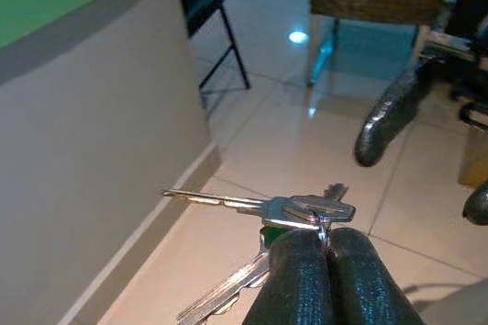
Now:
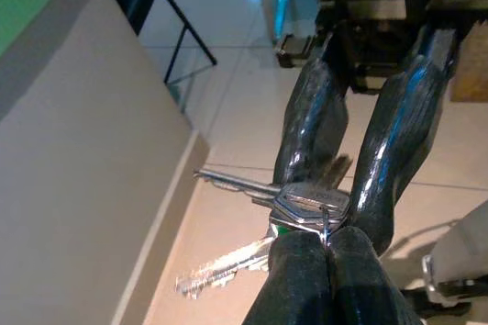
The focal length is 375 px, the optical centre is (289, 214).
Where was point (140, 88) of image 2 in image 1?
[176, 87]
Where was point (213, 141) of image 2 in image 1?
[226, 157]
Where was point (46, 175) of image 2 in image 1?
[64, 139]
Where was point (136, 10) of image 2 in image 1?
[195, 17]
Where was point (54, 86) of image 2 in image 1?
[101, 60]
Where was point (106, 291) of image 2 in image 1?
[80, 270]
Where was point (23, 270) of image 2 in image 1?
[9, 223]
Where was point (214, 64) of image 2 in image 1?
[247, 88]
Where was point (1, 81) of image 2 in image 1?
[56, 39]
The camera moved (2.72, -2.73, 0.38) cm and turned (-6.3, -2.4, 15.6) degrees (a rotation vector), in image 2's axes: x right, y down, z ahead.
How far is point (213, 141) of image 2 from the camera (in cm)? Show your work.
Match in image 1: (226, 157)
Lens distortion: small
Without the rotation = (226, 157) rotated by (6.3, 2.4, -15.6) degrees = (222, 132)
Shift in x = 222 - 213 = 9 px, too small to triangulate
Estimated depth ≈ 116.5 cm
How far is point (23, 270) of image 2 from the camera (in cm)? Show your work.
Match in image 1: (9, 223)
Lens distortion: small
Without the rotation = (9, 223) rotated by (6.3, 2.4, -15.6) degrees = (41, 253)
Shift in x = 41 - 23 = 18 px
Pixels from centre = 41 - 289 = -248 px
Depth = (focal length * move right - pixels from centre * move ahead) / shift = (375 * 2.72 - (-248) * 0.38) / 18 = (1020 - (-94.24)) / 18 = 1114.24 / 18 = 61.9 cm
